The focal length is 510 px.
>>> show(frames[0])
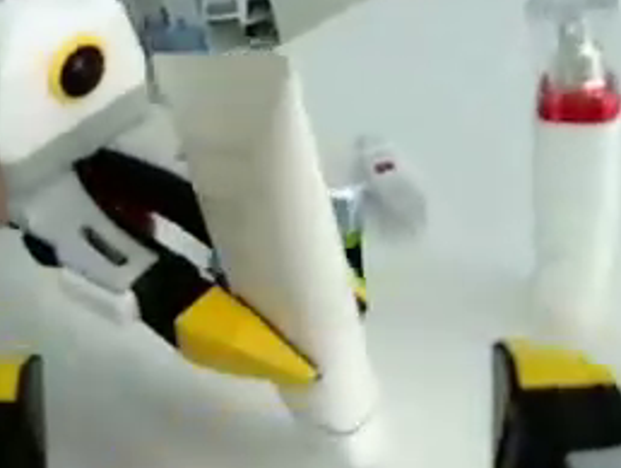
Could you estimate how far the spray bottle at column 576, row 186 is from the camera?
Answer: Looks like 19.3 cm.
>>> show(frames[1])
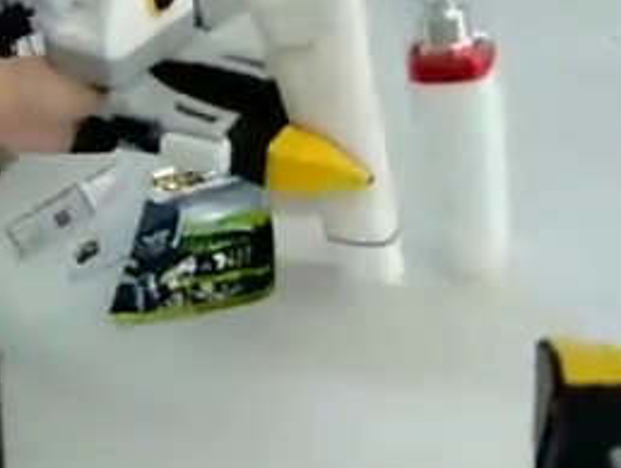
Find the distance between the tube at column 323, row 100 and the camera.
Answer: Approximately 21.9 cm.
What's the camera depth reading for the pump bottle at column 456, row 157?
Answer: Close to 22.1 cm.
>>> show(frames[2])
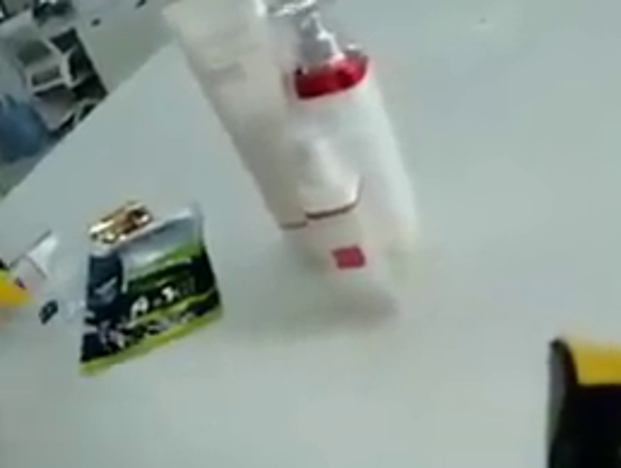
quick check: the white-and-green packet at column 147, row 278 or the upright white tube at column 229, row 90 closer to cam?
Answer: The upright white tube is closest.
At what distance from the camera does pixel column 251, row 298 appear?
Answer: The depth is 33.5 cm.
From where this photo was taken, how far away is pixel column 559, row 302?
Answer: That's 24.0 cm.
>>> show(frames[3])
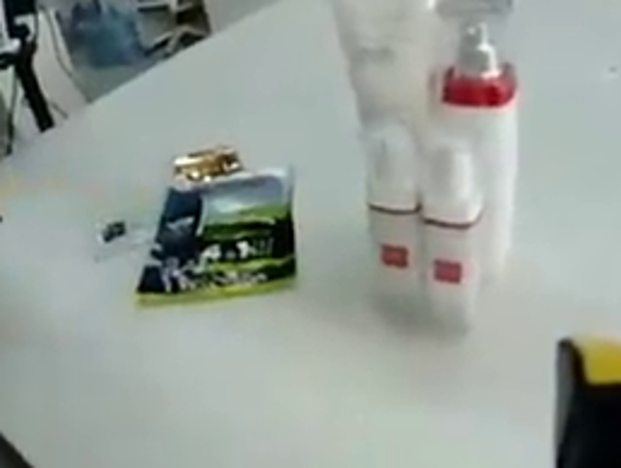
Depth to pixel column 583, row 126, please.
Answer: That's 41.2 cm.
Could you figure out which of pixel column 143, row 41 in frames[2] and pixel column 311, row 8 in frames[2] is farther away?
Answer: pixel column 143, row 41 in frames[2]
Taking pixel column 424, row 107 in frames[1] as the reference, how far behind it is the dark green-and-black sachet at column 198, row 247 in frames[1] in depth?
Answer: Close to 14.3 cm.
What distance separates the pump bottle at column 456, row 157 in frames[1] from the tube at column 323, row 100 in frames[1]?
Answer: ~6.6 cm
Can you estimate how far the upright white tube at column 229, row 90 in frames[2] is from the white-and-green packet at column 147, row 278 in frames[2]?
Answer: It's about 18.6 cm.
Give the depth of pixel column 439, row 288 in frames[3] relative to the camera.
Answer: I'd estimate 25.4 cm.
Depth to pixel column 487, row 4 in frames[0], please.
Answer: 79.6 cm, roughly.
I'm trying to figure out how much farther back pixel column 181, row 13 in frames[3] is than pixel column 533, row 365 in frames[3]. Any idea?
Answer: It's 302.7 cm deeper.
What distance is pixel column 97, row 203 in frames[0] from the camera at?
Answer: 18.8 cm, roughly.
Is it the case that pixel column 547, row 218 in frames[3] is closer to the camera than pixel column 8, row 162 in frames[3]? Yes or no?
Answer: Yes
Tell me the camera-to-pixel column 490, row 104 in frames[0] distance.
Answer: 47.4 cm or so.
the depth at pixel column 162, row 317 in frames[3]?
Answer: It's about 32.8 cm away.
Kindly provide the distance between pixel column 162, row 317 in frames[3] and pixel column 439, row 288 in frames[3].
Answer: Somewhere around 18.2 cm.
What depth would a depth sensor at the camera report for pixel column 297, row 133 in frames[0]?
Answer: Depth: 12.2 cm.
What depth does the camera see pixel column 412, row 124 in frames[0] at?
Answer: It's about 48.3 cm away.
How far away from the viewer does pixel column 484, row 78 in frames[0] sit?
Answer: Its depth is about 52.8 cm.
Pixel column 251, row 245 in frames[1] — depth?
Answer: Approximately 34.5 cm.
